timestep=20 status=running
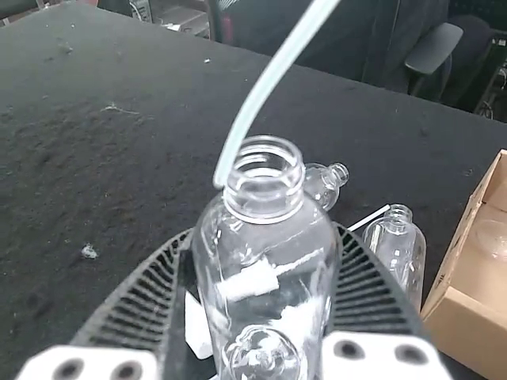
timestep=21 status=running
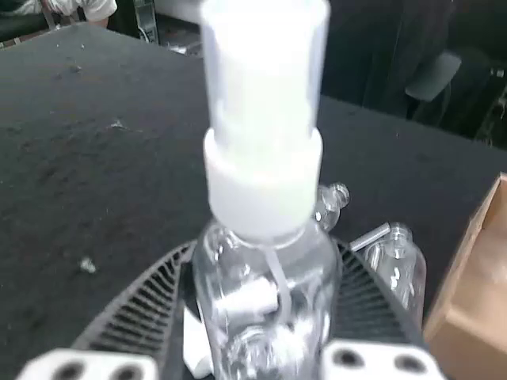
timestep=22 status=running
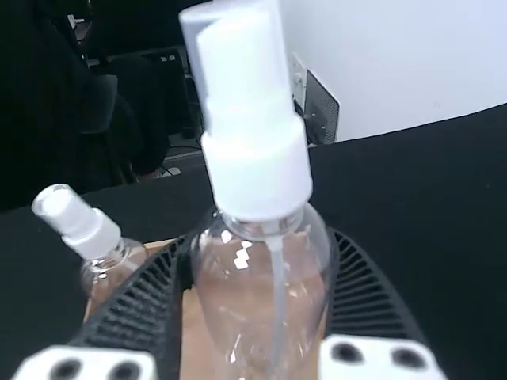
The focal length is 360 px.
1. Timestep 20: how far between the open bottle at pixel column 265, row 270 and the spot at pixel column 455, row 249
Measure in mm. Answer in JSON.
{"value_mm": 183}
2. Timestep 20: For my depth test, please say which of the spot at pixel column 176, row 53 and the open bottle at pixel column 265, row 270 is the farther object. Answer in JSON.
{"value": "spot at pixel column 176, row 53"}
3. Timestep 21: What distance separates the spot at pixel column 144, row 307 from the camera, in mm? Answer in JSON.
{"value_mm": 95}
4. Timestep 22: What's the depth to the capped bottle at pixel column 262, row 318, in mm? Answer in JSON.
{"value_mm": 112}
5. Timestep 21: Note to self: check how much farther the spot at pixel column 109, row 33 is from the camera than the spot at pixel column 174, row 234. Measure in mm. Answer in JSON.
{"value_mm": 283}
